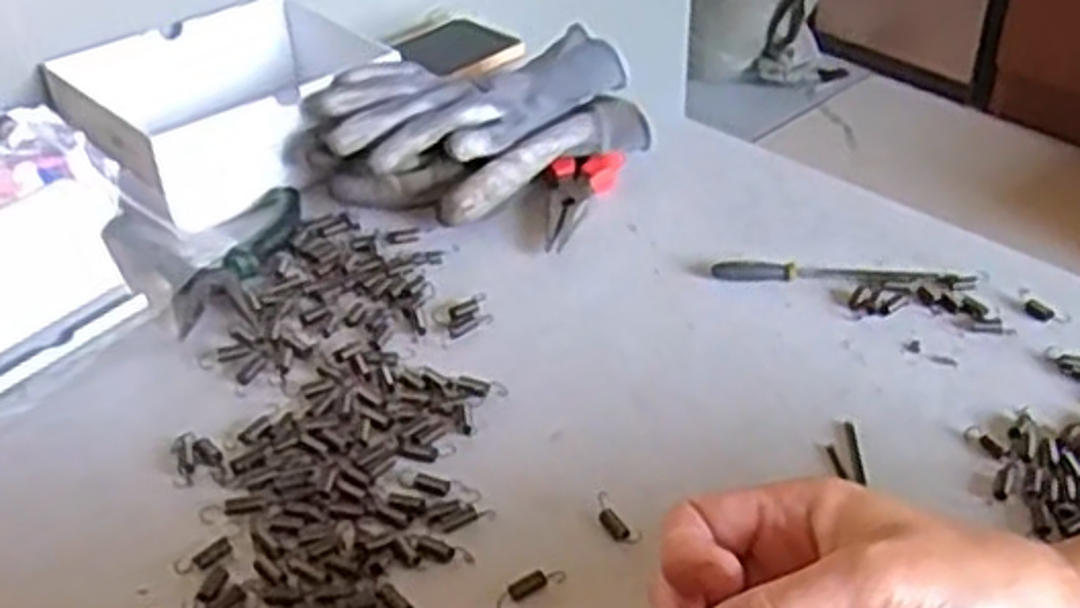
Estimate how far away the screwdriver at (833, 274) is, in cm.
72.8
